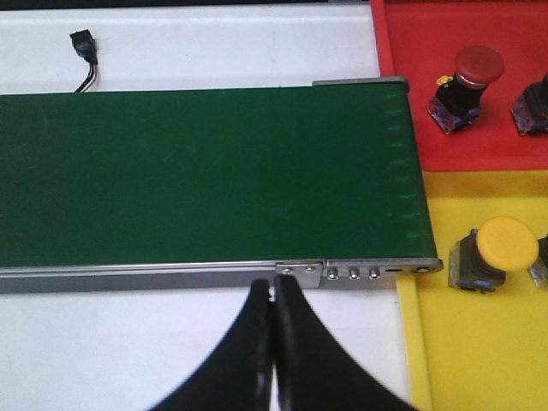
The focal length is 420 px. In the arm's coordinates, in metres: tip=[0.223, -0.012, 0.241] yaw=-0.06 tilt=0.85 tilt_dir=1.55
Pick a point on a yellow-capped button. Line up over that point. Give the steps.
Yellow-capped button: at (507, 243)
Going straight down, the gripper lands at: (298, 380)
Offset right in the image ≈ 0.142 m
Offset up in the image ≈ 0.074 m
Image right, in the arm's axes = (cos(yaw), sin(yaw)) = (cos(-0.06), sin(-0.06)) = (0.998, -0.060)
Image up, in the arm's axes = (-sin(yaw), cos(yaw)) = (0.060, 0.998)
Move = offset right × image right + offset up × image up = 0.142 × (0.998, -0.060) + 0.074 × (0.060, 0.998) = (0.146, 0.065) m
New position = tip + move = (0.223, -0.012) + (0.146, 0.065) = (0.369, 0.053) m
Distance to move = √(0.146² + 0.065²) = 0.160 m
Lined up before the move (within 0.02 m)? 0.160 ≥ 0.02, so no
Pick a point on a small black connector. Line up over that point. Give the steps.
Small black connector: at (82, 40)
Going straight down, the gripper lands at: (298, 380)
Offset right in the image ≈ -0.213 m
Offset up in the image ≈ 0.336 m
Image right, in the arm's axes = (cos(yaw), sin(yaw)) = (cos(-0.06), sin(-0.06)) = (0.998, -0.060)
Image up, in the arm's axes = (-sin(yaw), cos(yaw)) = (0.060, 0.998)
Move = offset right × image right + offset up × image up = -0.213 × (0.998, -0.060) + 0.336 × (0.060, 0.998) = (-0.192, 0.348) m
New position = tip + move = (0.223, -0.012) + (-0.192, 0.348) = (0.031, 0.336) m
Distance to move = √((-0.192)² + 0.348²) = 0.397 m
Lined up before the move (within 0.02 m)? 0.397 ≥ 0.02, so no
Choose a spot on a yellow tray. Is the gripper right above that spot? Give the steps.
Yellow tray: at (478, 346)
Going straight down, the gripper lands at: (298, 380)
Offset right in the image ≈ 0.137 m
Offset up in the image ≈ 0.021 m
Image right, in the arm's axes = (cos(yaw), sin(yaw)) = (cos(-0.06), sin(-0.06)) = (0.998, -0.060)
Image up, in the arm's axes = (-sin(yaw), cos(yaw)) = (0.060, 0.998)
Move = offset right × image right + offset up × image up = 0.137 × (0.998, -0.060) + 0.021 × (0.060, 0.998) = (0.138, 0.013) m
New position = tip + move = (0.223, -0.012) + (0.138, 0.013) = (0.361, 0.001) m
Distance to move = √(0.138² + 0.013²) = 0.139 m
Lined up (within 0.02 m)? 0.139 ≥ 0.02, so no
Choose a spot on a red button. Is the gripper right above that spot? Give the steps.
Red button: at (478, 63)
Going straight down, the gripper lands at: (298, 380)
Offset right in the image ≈ 0.157 m
Offset up in the image ≈ 0.225 m
Image right, in the arm's axes = (cos(yaw), sin(yaw)) = (cos(-0.06), sin(-0.06)) = (0.998, -0.060)
Image up, in the arm's axes = (-sin(yaw), cos(yaw)) = (0.060, 0.998)
Move = offset right × image right + offset up × image up = 0.157 × (0.998, -0.060) + 0.225 × (0.060, 0.998) = (0.170, 0.215) m
New position = tip + move = (0.223, -0.012) + (0.170, 0.215) = (0.393, 0.203) m
Distance to move = √(0.170² + 0.215²) = 0.274 m
Lined up (within 0.02 m)? 0.274 ≥ 0.02, so no
